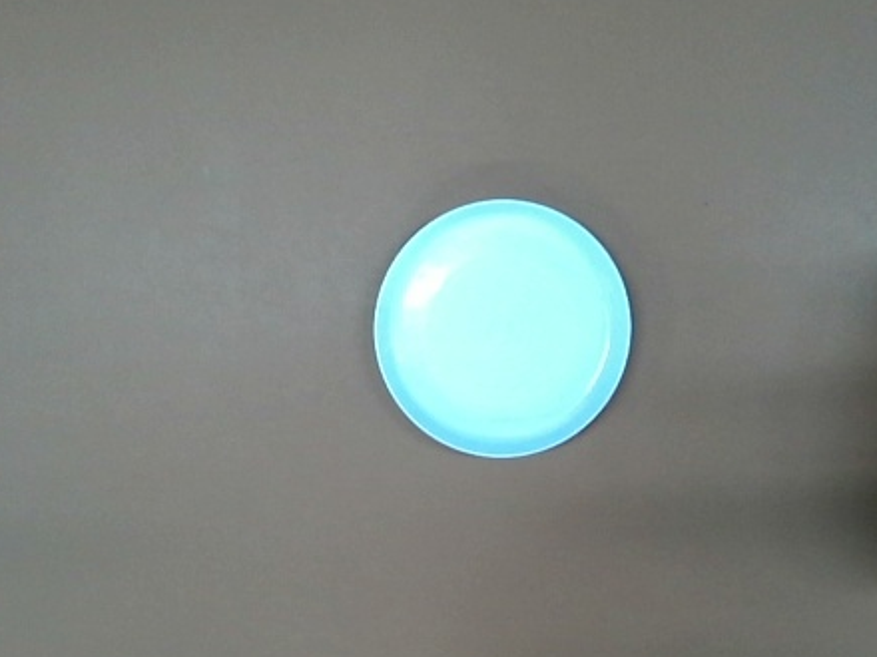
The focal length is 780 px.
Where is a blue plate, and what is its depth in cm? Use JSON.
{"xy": [501, 309], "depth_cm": 56.6}
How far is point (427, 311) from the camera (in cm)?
57.0
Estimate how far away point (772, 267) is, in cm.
55.4
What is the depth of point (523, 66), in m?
0.55
